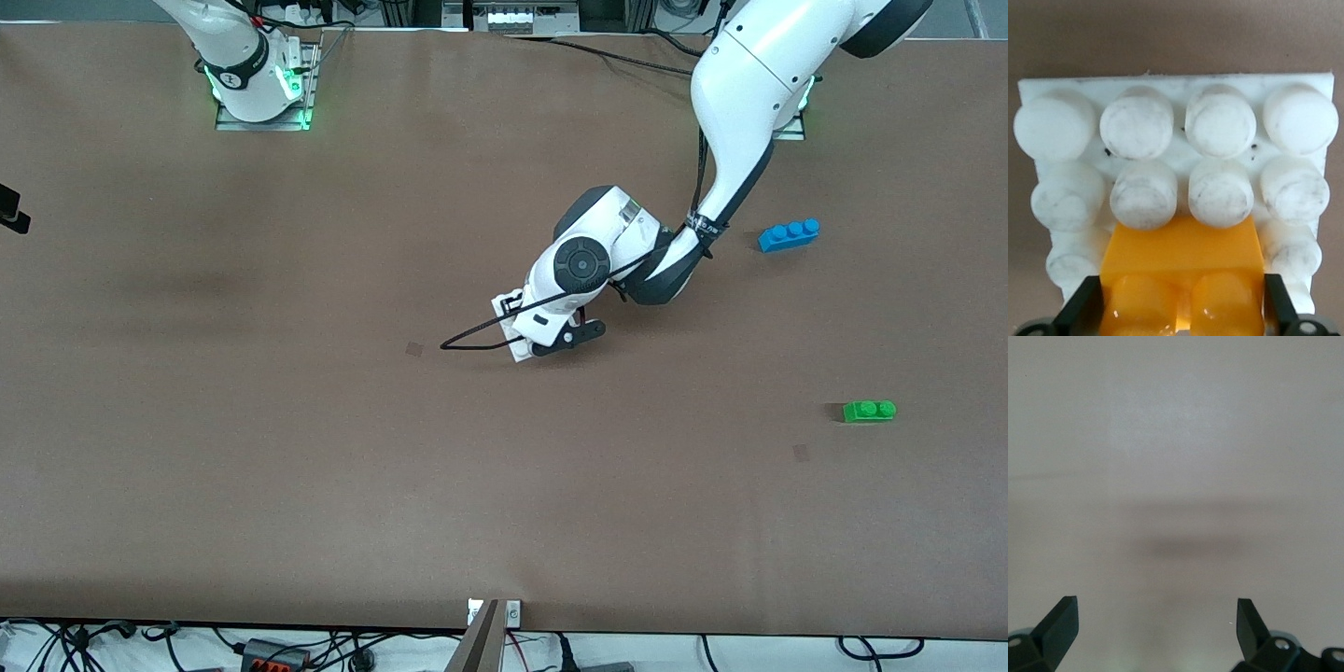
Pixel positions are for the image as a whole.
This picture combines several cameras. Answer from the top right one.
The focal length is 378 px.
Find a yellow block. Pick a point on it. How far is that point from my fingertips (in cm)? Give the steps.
Where the fingertips would meet: at (1184, 290), depth ≈ 16.4 cm
Yellow block: at (1183, 285), depth ≈ 14.3 cm
Forward = object depth − fingertip depth = 14.3 − 16.4 = -2.1 cm
Right of the fingertips ≈ 0.1 cm
Down from the fingertips ≈ -1.0 cm
Straight-line distance = √(forward² + right² + down²) = √((-2.1)² + 0.1² + (-1.0)²) = 2.3 cm
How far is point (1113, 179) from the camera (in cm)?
16.8
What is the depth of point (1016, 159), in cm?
16.9
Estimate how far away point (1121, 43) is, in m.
0.153
